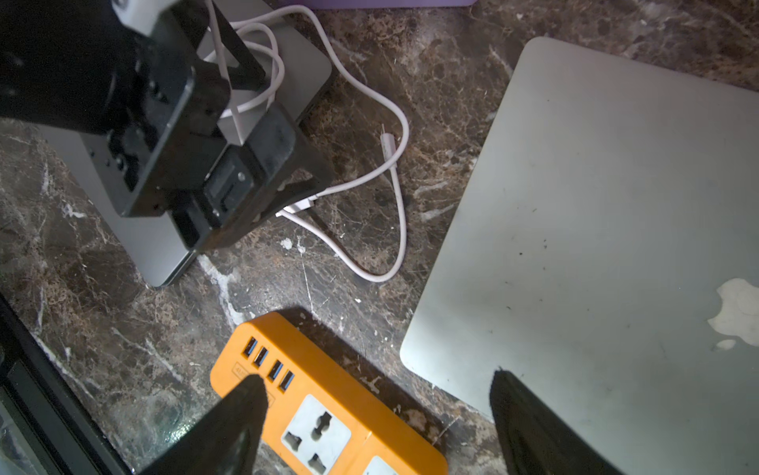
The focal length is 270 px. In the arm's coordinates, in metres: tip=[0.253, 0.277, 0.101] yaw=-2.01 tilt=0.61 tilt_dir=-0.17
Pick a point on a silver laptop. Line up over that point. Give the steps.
Silver laptop: pixel (605, 228)
Where the gripper would land: (401, 336)
Error right in the picture ≈ 0.117 m
Error up in the picture ≈ 0.062 m
Picture right, in the arm's axes = (cos(yaw), sin(yaw)) = (cos(-2.01), sin(-2.01)) = (-0.425, -0.905)
Picture up, in the arm's axes = (-sin(yaw), cos(yaw)) = (0.905, -0.425)
Move = error right × picture right + error up × picture up = 0.117 × (-0.425, -0.905) + 0.062 × (0.905, -0.425) = (0.006, -0.132) m
New position = tip + move = (0.253, 0.277) + (0.006, -0.132) = (0.259, 0.145) m
Distance to move = √(0.006² + (-0.132)²) = 0.132 m
Lined up before the move (within 0.02 m)? 0.132 ≥ 0.02, so no
